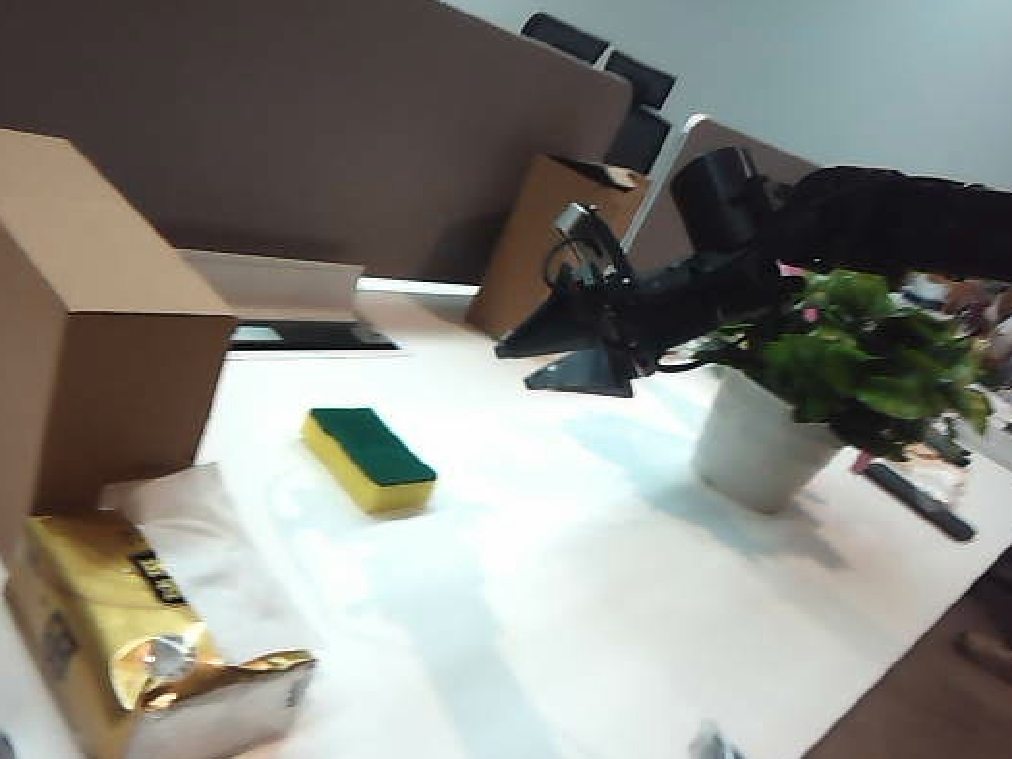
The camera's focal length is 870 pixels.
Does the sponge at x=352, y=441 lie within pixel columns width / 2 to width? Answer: no
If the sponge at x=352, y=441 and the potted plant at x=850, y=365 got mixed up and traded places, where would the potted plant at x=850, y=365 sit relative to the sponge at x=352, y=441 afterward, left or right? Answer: left
